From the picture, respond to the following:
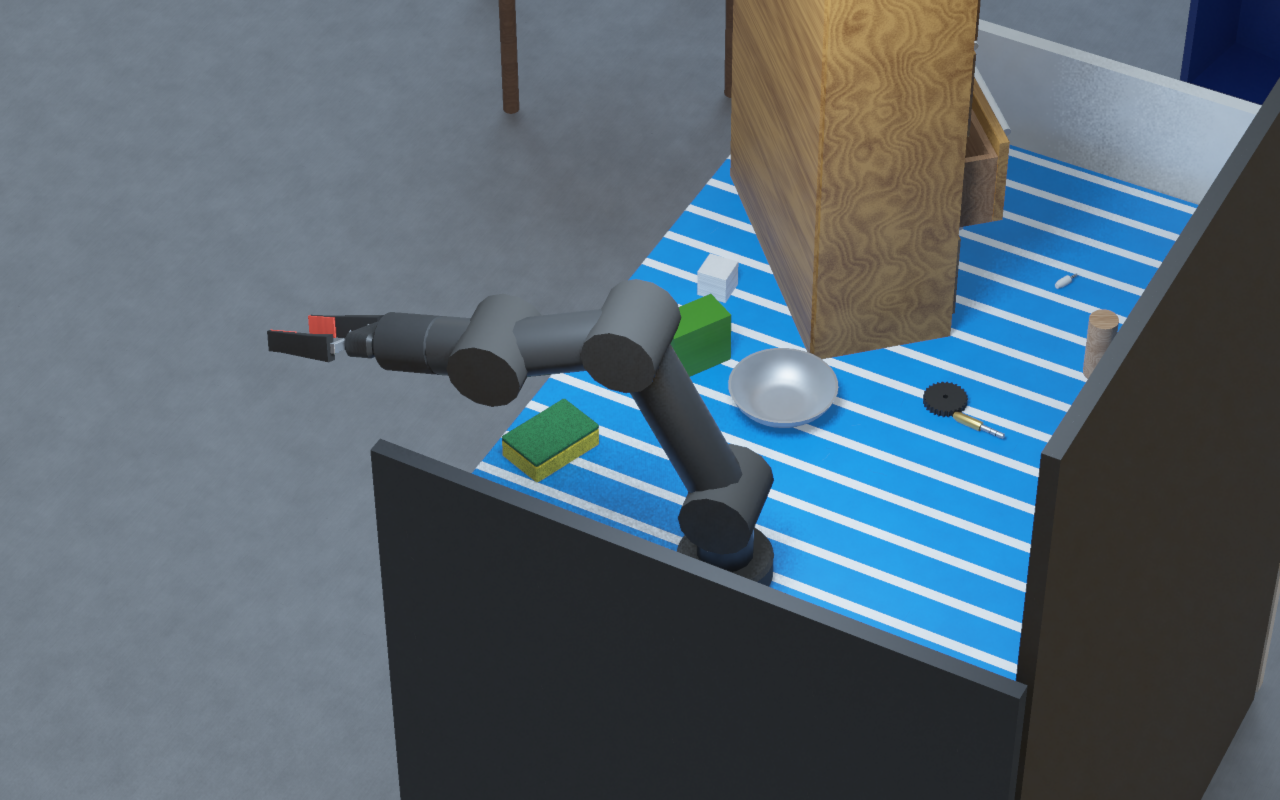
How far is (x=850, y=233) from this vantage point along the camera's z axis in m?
3.724

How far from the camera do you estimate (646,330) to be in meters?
3.356

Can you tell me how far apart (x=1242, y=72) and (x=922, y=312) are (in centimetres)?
194.4

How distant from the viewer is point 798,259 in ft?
12.532

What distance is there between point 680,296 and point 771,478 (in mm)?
464

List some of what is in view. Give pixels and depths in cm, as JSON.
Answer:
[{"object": "cylinder", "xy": [1099, 337], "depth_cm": 377.1}, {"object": "block", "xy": [703, 335], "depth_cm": 379.7}]

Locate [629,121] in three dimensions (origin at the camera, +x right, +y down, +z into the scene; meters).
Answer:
(-0.018, -0.473, 5.527)

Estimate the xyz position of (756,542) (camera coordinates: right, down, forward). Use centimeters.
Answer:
(12.8, 15.7, 358.4)

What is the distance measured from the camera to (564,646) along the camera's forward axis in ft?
11.565

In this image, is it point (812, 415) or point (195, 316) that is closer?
point (812, 415)

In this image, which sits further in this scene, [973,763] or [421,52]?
[421,52]

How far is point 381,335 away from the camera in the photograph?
11.371ft

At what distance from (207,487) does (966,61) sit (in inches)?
67.83

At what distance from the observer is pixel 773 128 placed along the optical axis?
382.6cm

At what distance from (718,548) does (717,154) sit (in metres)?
2.037

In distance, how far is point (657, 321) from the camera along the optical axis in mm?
3373

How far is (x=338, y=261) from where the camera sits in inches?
207.41

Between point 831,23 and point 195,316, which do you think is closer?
point 831,23
